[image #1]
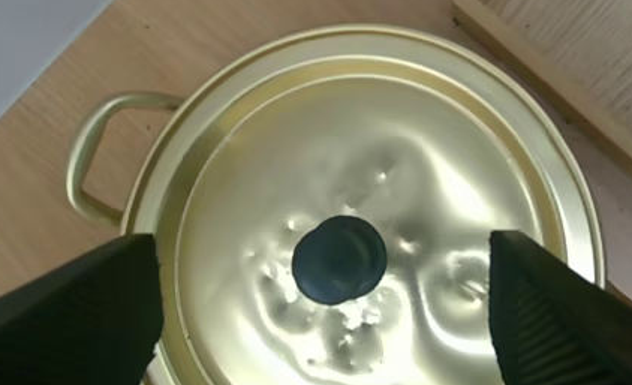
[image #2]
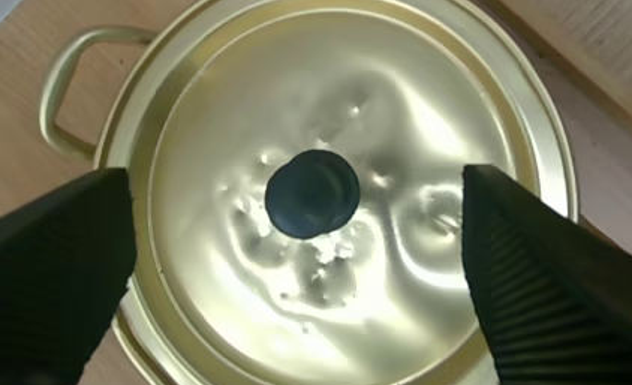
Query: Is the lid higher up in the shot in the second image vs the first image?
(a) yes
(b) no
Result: (a) yes
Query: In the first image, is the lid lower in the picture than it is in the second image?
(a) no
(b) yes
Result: (b) yes
